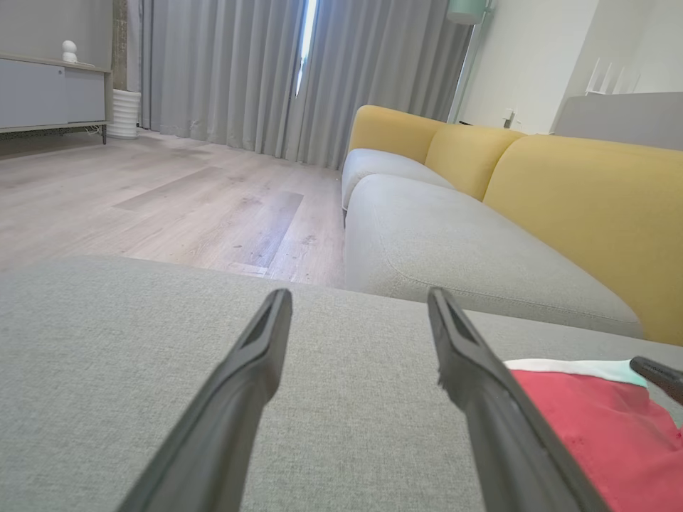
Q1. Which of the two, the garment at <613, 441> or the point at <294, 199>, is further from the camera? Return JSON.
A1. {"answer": "point at <294, 199>"}

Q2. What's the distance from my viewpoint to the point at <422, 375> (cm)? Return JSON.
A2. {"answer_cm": 28.4}

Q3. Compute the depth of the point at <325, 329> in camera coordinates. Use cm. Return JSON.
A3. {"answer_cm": 32.6}

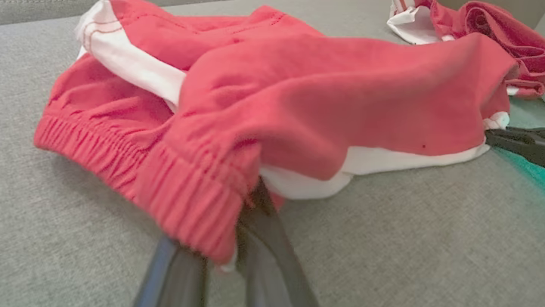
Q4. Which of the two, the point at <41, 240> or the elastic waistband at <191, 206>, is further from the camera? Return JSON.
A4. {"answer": "point at <41, 240>"}

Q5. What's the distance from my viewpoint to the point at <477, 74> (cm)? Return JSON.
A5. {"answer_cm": 25.1}

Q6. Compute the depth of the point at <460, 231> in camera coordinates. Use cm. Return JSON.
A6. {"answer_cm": 19.9}

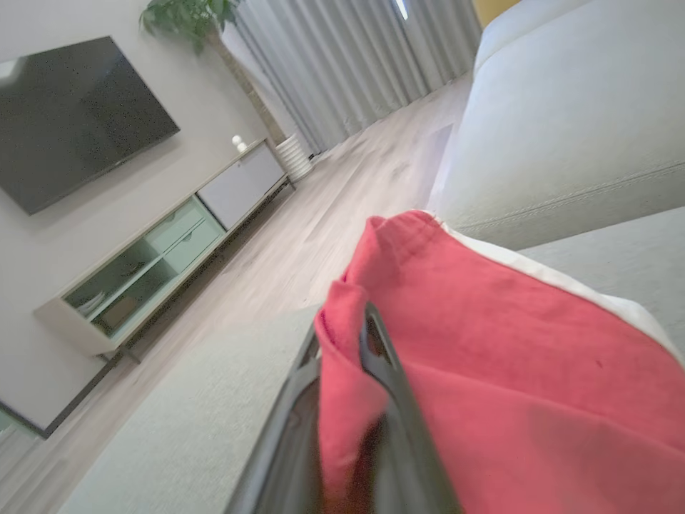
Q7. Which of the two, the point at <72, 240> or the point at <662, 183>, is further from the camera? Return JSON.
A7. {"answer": "point at <72, 240>"}

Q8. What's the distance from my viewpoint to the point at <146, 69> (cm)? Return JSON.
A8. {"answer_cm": 263.4}

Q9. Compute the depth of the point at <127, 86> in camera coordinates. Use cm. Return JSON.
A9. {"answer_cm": 240.2}

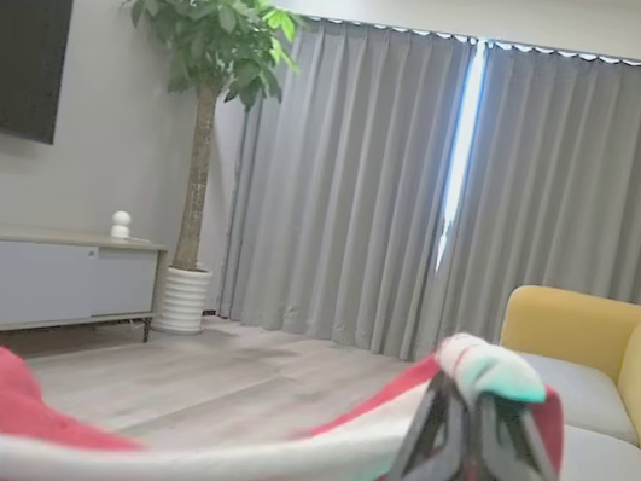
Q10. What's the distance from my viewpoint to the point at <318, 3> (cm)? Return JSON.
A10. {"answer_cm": 412.7}

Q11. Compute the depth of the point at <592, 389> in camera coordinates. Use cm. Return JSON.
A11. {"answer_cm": 193.4}

